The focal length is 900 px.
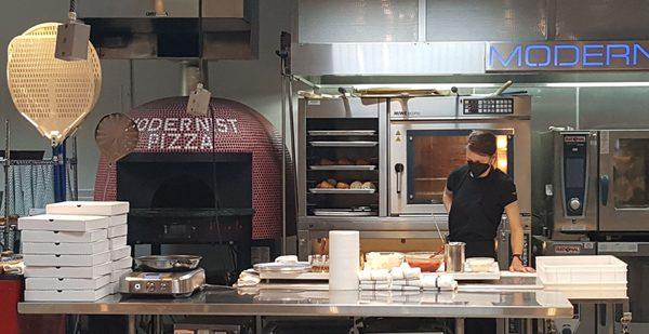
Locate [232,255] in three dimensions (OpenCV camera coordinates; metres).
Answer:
(-0.70, 0.67, 6.84)

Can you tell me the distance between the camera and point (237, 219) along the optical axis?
20.2 feet

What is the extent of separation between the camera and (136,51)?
6.75 metres

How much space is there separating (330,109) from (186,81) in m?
1.35

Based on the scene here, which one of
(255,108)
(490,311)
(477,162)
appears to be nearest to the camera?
(490,311)

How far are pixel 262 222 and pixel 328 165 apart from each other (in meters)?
0.62

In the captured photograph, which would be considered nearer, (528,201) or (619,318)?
(619,318)

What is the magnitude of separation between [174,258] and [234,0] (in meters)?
2.52

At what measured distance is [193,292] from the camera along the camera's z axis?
413 centimetres

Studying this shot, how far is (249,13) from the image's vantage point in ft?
21.0

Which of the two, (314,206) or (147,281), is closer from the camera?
(147,281)

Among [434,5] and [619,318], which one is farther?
[434,5]

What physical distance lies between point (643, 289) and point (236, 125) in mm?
2967

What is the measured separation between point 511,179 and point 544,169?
35.2 inches

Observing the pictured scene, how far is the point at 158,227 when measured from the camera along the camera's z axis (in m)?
6.14

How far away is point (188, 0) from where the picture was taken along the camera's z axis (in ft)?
20.5

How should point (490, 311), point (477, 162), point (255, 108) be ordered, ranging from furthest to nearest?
1. point (255, 108)
2. point (477, 162)
3. point (490, 311)

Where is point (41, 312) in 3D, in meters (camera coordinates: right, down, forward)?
(-1.23, 0.63, 3.91)

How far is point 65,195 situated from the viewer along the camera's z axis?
264 inches

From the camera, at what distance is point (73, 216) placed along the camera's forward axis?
4.02 m

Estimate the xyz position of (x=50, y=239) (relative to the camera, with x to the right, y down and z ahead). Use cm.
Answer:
(-119, 31, 393)

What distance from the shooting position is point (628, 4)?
6.27 m

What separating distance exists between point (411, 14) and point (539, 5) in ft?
2.91
